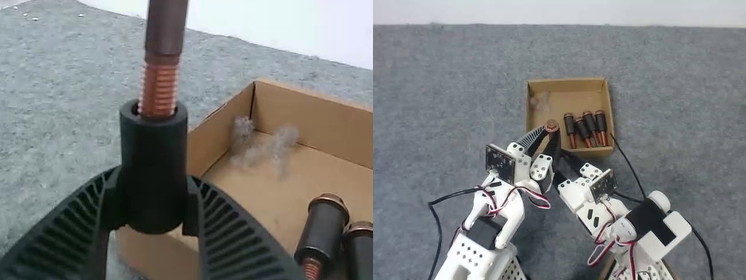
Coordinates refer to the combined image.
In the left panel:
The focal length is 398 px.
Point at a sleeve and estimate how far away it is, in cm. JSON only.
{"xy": [153, 166], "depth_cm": 10.7}
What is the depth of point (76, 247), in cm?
9.1
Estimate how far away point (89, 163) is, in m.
0.271
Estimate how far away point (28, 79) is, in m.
0.391
